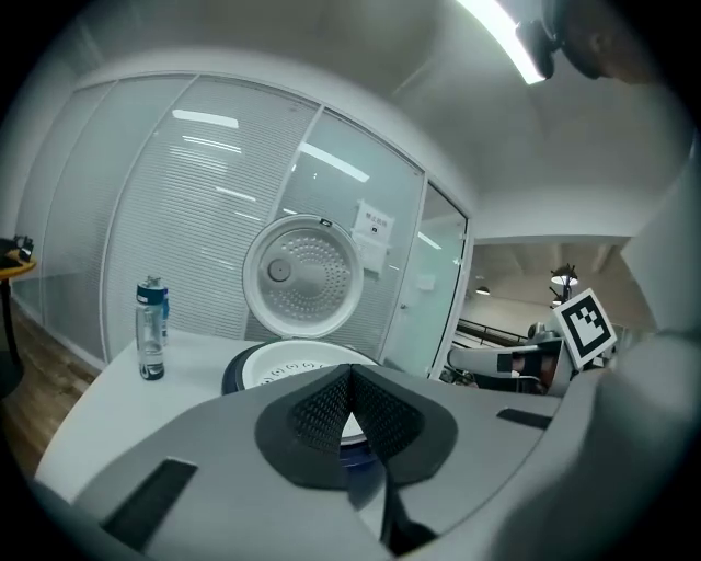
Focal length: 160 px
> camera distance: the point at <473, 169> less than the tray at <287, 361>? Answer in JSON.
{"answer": false}
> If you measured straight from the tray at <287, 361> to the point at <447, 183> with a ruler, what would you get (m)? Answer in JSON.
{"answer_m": 2.16}
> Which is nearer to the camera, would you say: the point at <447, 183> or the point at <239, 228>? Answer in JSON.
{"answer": "point at <239, 228>"}
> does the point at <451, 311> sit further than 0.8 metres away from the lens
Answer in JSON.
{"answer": true}
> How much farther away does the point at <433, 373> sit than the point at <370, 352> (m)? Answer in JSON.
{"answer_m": 0.43}
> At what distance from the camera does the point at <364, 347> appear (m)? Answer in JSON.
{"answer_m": 1.30}
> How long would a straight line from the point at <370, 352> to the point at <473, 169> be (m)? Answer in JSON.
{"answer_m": 2.74}
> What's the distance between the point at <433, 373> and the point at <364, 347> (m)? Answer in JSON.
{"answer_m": 1.17}
